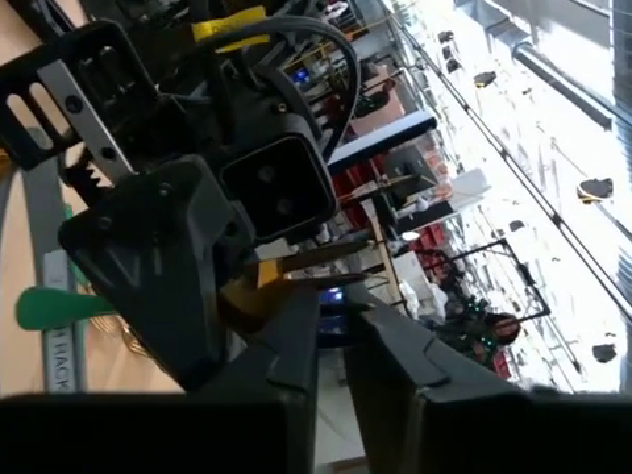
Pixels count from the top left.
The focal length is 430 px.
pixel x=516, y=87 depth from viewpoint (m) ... 4.33
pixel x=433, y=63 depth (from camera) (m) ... 4.64
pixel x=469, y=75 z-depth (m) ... 4.57
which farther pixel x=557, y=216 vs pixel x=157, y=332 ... pixel x=557, y=216
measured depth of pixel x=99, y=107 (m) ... 0.16
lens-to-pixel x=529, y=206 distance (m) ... 4.41
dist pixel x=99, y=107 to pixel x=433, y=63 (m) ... 5.00
